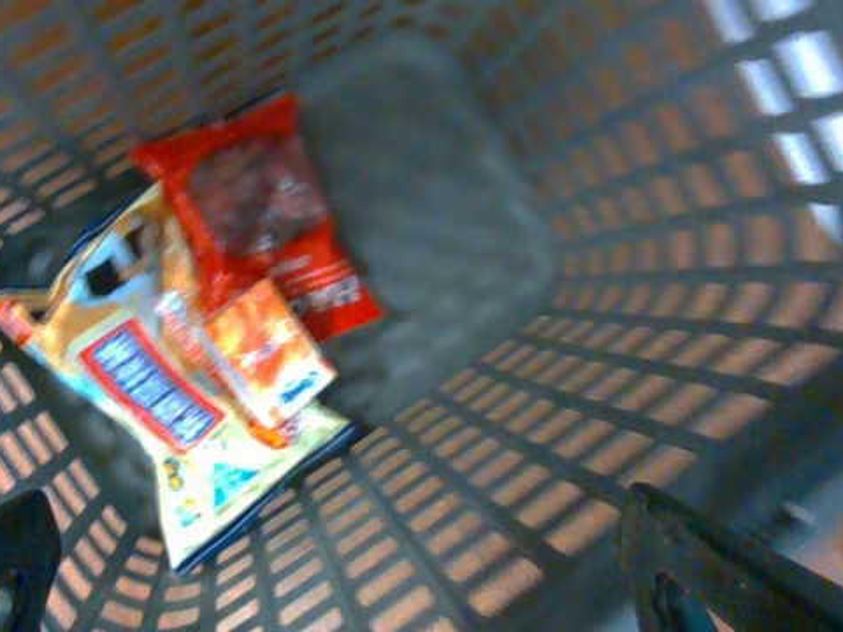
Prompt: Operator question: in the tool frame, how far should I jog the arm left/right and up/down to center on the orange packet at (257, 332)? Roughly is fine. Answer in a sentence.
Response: You'd move 5 centimetres left and 8 centimetres down.

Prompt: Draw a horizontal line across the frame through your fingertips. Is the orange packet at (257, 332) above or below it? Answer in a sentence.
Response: In the frame, the orange packet at (257, 332) is above the fingertips.

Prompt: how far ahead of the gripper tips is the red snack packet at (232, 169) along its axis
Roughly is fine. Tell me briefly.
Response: Roughly 28 centimetres ahead of the tips.

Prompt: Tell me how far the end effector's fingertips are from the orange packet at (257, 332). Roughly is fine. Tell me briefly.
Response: Looks like 24 centimetres.

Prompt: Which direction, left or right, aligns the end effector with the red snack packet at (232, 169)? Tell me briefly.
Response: Left, that's it.

